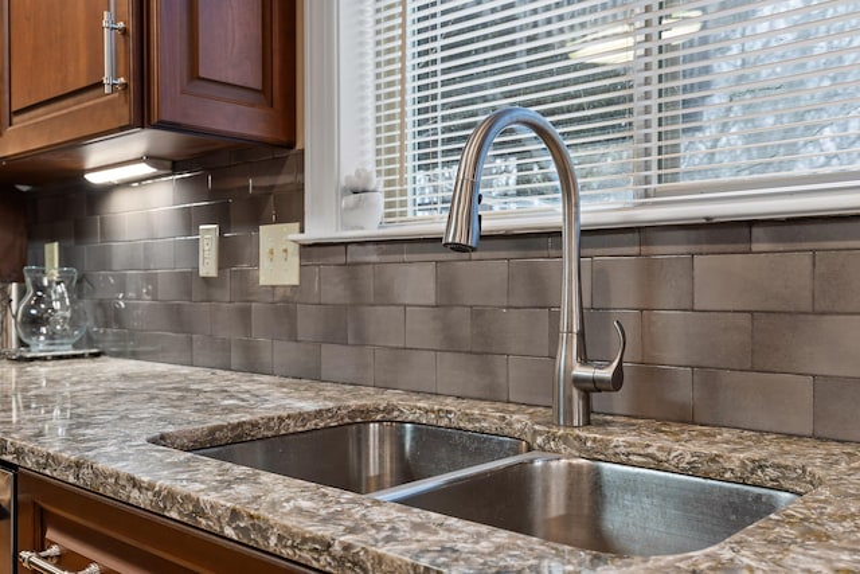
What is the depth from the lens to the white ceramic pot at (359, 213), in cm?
162.9
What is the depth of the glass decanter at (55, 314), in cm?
230.1
